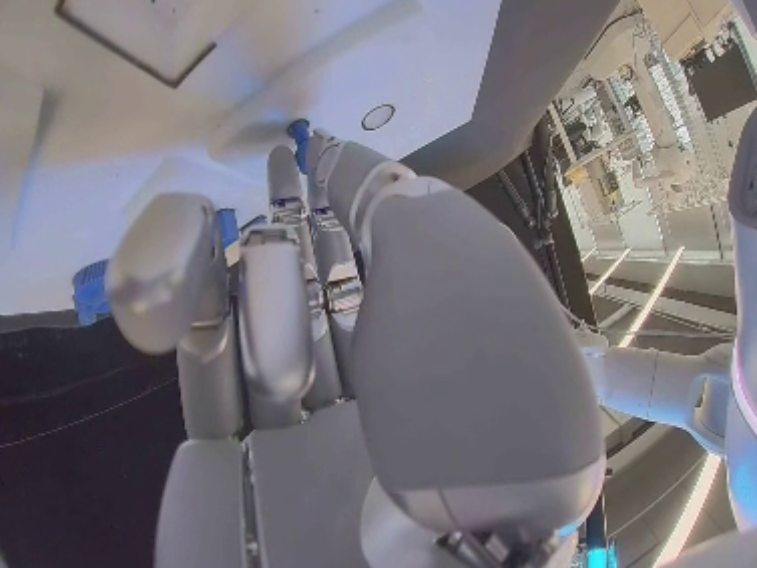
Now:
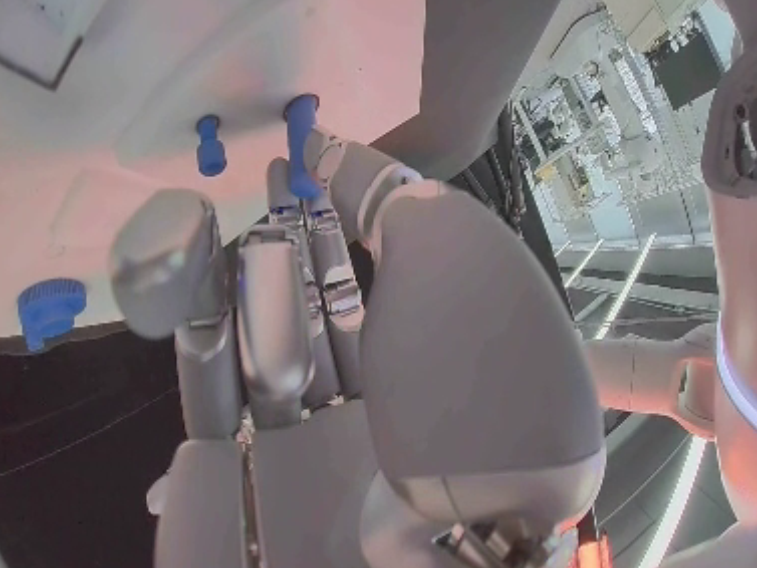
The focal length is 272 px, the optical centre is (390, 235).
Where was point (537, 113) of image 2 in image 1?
[569, 114]
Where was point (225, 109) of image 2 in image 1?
[312, 114]
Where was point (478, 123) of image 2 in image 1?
[519, 129]
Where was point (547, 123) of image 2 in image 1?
[578, 125]
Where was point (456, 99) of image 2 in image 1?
[504, 108]
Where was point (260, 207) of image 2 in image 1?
hidden
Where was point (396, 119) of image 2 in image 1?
[450, 125]
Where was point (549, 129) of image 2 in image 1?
[580, 131]
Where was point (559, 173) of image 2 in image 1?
[589, 177]
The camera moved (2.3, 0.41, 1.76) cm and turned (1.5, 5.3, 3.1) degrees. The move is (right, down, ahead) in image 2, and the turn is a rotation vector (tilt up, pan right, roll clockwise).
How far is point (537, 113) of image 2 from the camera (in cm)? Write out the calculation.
Same point in image 1: (569, 114)
Lens distortion: too large to triangulate
Estimated depth: about 299.5 cm
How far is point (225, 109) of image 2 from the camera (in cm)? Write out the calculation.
Same point in image 1: (312, 114)
Lens distortion: too large to triangulate
Estimated depth: about 10.7 cm
